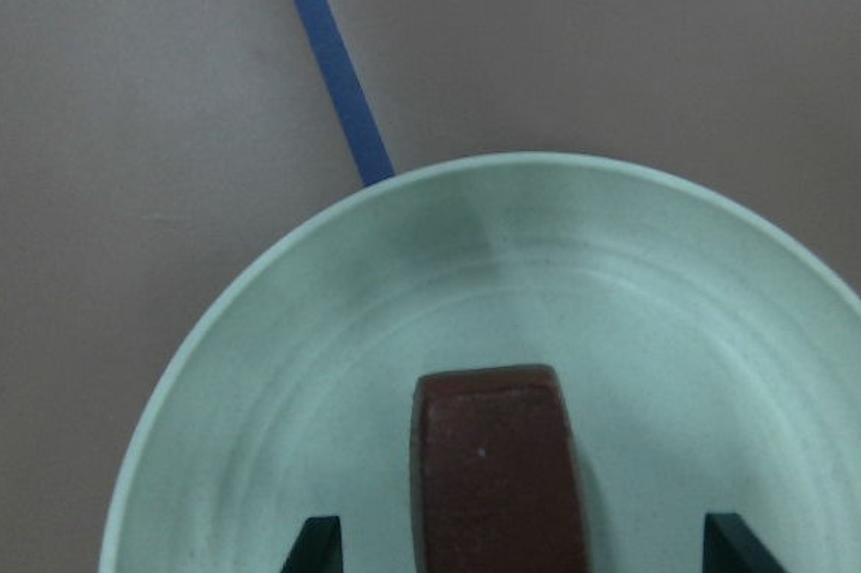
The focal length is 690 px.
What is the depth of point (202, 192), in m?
0.200
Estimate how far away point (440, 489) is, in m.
0.138
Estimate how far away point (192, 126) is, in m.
0.206
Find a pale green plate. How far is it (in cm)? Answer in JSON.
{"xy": [656, 320], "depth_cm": 19.1}
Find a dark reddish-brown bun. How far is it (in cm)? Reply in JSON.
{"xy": [502, 497], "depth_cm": 13.7}
